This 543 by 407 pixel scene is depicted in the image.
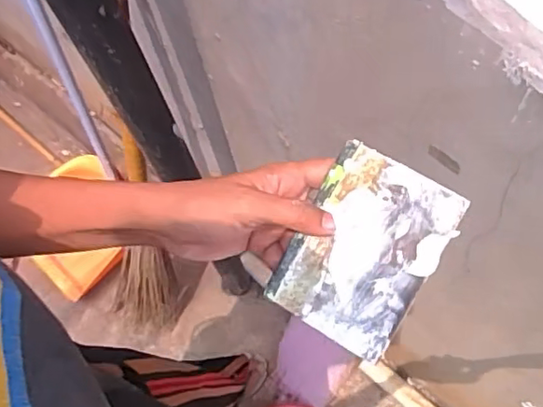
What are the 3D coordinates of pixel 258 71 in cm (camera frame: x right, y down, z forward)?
(-0.7, -13.8, 65.1)

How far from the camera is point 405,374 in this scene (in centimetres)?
122.9

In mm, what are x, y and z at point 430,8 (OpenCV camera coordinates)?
(105, -124, 378)

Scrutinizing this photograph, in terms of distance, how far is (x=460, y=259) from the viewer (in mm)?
625

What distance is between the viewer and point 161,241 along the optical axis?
394 mm

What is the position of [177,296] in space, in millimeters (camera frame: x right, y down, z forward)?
(-198, 214, 1364)

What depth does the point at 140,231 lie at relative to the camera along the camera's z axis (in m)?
0.393

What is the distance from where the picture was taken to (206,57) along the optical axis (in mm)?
717

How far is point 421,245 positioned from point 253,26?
0.320m

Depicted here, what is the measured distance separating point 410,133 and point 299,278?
0.202 meters

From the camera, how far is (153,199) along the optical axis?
38.2 centimetres

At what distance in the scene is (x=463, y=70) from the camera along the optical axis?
39.7 cm

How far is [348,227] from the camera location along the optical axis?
374mm

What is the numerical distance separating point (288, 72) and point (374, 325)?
1.069 feet

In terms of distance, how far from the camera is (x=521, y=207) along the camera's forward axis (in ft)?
1.519

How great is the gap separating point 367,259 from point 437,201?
0.057m
